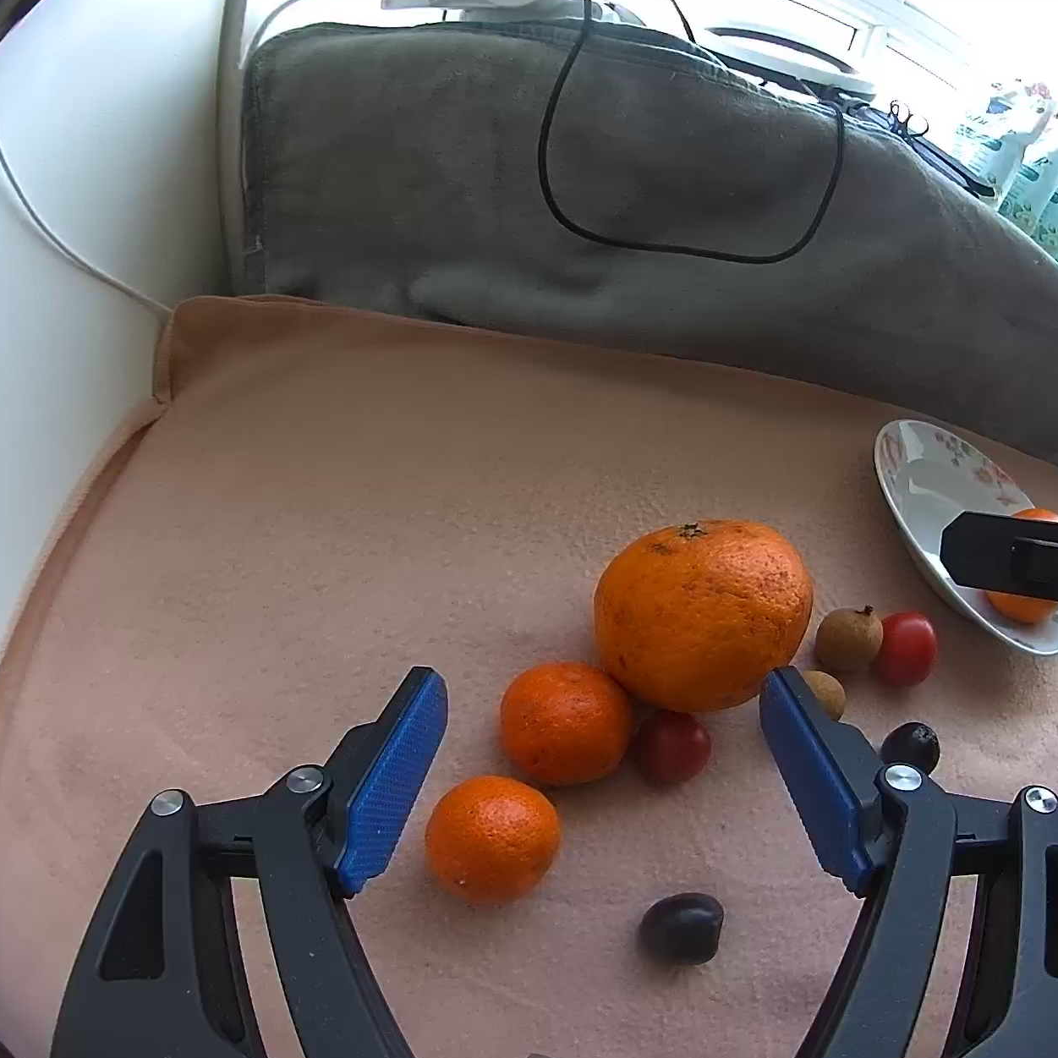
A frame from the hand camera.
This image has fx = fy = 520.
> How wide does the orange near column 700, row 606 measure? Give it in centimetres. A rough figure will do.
6
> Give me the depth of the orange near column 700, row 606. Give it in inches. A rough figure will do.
5
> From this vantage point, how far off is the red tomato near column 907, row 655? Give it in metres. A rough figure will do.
0.19
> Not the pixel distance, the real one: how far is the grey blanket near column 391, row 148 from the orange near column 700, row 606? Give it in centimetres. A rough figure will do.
28
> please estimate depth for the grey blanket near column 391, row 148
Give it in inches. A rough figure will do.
8
